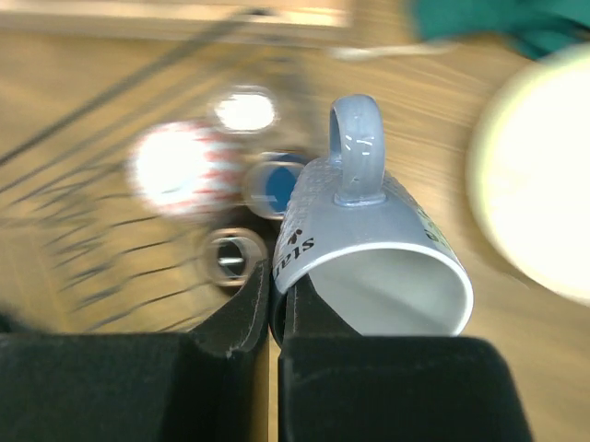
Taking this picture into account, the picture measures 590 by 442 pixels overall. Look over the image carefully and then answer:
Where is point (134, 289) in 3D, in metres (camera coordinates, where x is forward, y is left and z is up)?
(0.448, 0.203, -0.083)

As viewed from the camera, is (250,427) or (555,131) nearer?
(250,427)

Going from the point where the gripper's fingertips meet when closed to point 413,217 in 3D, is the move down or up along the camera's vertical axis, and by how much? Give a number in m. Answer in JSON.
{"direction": "up", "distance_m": 0.021}

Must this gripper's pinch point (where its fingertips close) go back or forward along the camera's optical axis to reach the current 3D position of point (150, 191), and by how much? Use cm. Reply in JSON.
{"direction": "forward", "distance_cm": 21.0}

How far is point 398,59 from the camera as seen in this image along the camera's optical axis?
37.5 cm

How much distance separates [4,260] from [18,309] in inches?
2.78

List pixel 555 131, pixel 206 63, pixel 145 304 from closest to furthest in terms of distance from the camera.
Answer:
pixel 555 131 → pixel 206 63 → pixel 145 304

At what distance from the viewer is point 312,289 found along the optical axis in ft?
0.366

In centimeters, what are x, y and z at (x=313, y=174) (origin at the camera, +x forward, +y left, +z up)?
(16.7, -0.8, 2.2)

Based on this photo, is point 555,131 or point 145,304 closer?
point 555,131

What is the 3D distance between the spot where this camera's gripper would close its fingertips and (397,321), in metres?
0.053

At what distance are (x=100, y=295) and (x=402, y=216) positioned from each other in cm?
45.4

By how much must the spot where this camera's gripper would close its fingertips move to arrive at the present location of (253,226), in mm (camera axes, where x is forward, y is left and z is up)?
(186, 34, 17)

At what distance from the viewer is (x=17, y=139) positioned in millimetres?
476

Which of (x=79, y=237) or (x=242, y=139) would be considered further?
(x=79, y=237)

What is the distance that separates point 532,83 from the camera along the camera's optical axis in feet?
1.002

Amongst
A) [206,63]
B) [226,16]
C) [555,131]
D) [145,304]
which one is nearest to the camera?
[555,131]

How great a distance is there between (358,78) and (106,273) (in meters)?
0.383

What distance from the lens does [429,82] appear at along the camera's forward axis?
0.369 m

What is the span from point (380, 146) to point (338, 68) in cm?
31.0

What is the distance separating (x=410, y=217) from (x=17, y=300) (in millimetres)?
565

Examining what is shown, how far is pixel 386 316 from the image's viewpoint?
153mm

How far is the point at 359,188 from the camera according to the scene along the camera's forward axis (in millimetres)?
121

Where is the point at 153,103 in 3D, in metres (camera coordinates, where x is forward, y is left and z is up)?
(0.433, 0.173, 0.144)

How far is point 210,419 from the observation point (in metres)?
0.049

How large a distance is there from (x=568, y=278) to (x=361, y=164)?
28.5 centimetres

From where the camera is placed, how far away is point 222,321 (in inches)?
3.39
